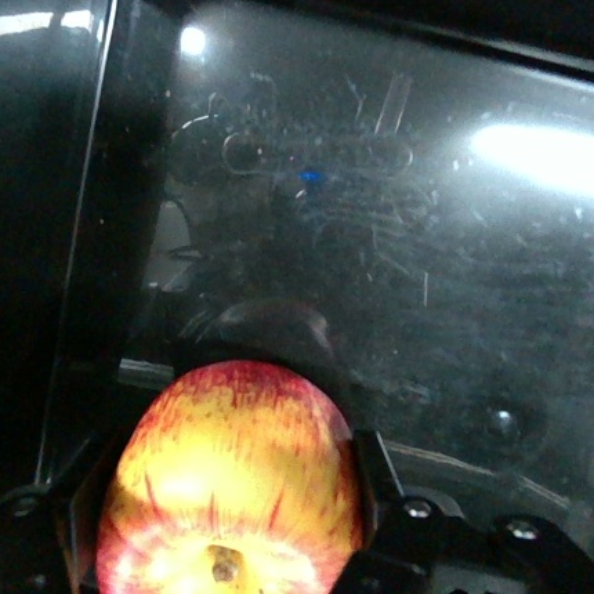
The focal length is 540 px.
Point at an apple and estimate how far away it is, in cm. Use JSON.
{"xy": [232, 496], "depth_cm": 11.9}
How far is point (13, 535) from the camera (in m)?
0.103
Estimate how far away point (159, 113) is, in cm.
16.4
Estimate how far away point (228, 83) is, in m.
0.160
